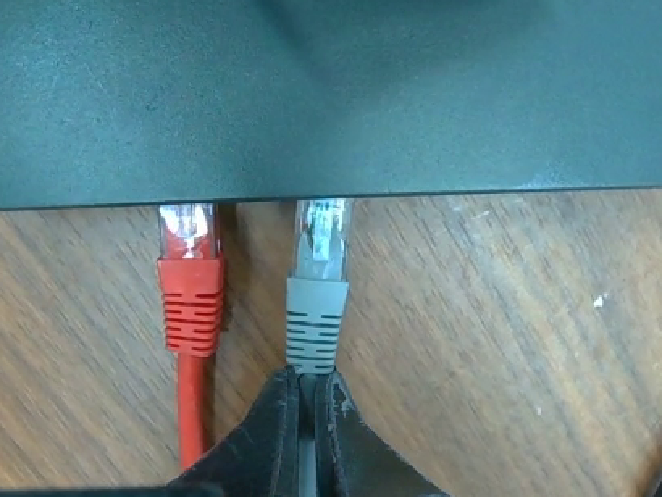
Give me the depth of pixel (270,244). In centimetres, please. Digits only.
14.9
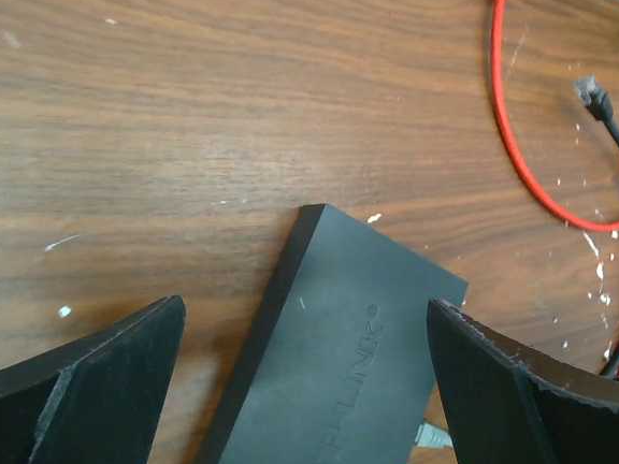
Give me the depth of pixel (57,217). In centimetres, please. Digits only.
16.5
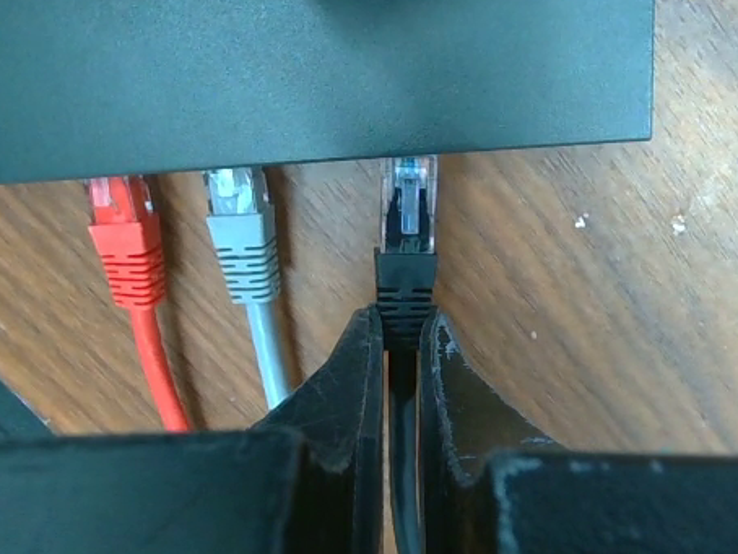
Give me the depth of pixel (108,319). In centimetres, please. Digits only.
17.7
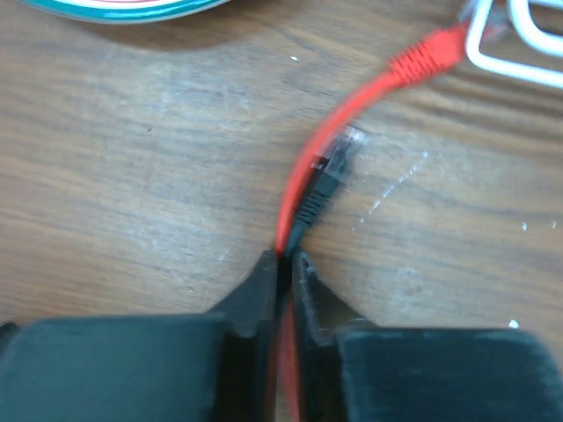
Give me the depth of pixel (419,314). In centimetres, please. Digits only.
15.5
